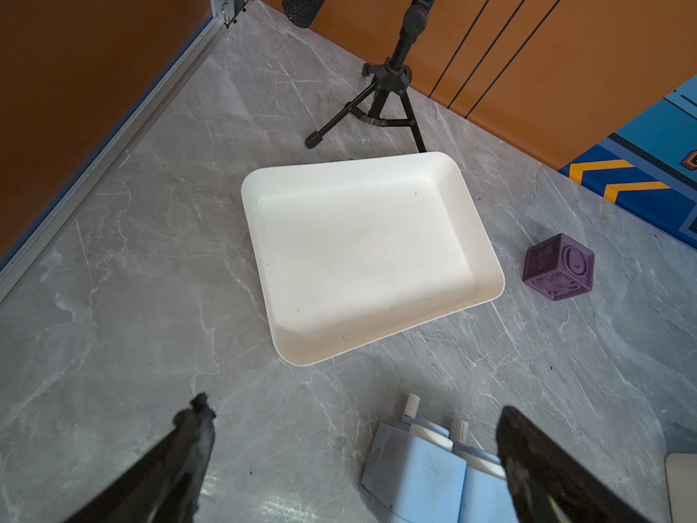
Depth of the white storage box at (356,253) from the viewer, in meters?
0.345 m
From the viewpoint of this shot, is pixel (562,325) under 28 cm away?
No
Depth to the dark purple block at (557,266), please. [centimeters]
35.5 cm
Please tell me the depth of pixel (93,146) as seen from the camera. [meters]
0.345 m
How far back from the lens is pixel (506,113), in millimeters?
481 mm
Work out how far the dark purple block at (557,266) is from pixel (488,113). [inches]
11.1 in
